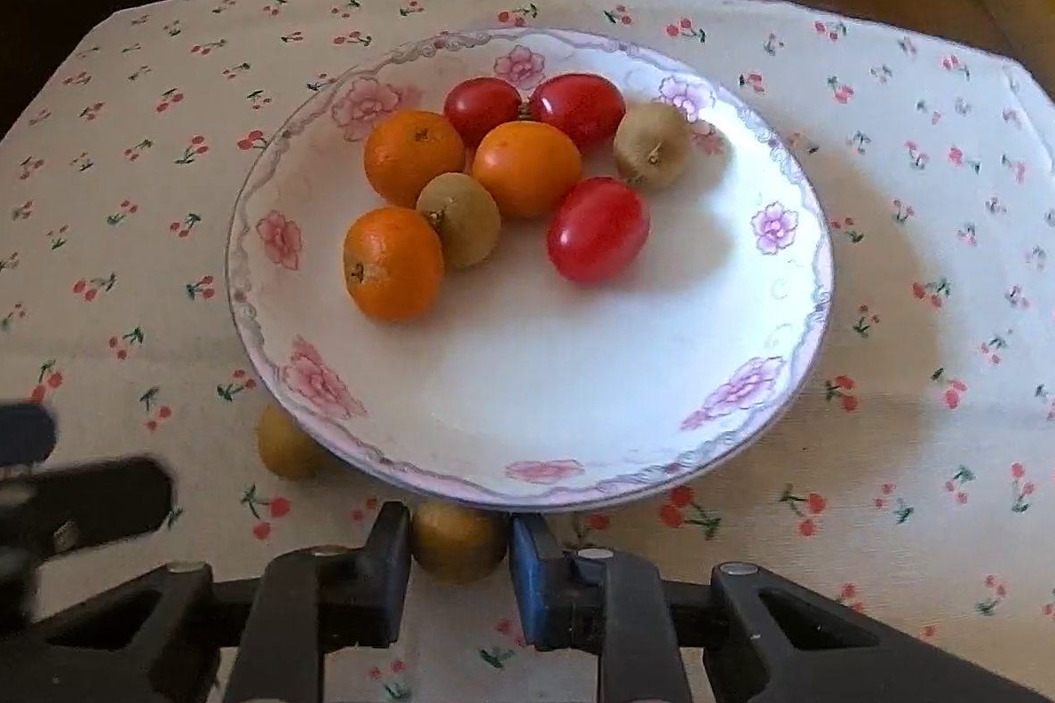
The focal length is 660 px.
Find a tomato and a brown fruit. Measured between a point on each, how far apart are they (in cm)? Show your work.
Tomato: at (599, 229), depth ≈ 19.3 cm
Brown fruit: at (456, 205), depth ≈ 19.4 cm
Offset in the image plane ≈ 4.4 cm
Depth offset = 19.4 - 19.3 = 0.1 cm
Total distance = sqrt(offset in the image plane^2 + depth offset^2) = sqrt(4.4^2 + 0.1^2) = 4.4 cm
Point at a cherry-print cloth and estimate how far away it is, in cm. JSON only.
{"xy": [960, 477], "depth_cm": 17.1}
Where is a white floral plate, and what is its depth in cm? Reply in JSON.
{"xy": [545, 393], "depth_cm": 19.2}
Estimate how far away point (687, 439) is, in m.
0.161
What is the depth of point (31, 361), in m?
0.213
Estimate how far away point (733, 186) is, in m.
0.210
